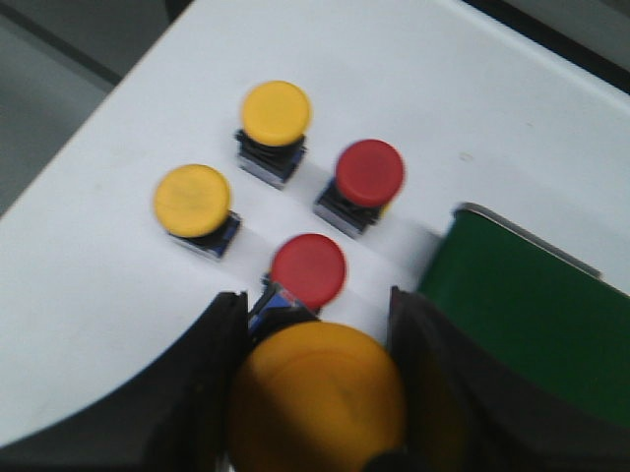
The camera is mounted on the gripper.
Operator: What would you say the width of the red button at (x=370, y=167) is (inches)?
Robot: About 1.4 in.
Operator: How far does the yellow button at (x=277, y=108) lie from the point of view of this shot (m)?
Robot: About 0.257 m.
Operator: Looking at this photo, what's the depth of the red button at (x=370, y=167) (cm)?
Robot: About 25.3 cm.
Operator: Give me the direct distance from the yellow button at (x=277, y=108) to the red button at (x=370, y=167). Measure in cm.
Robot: About 5.9 cm.
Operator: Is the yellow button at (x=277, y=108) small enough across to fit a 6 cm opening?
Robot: Yes.
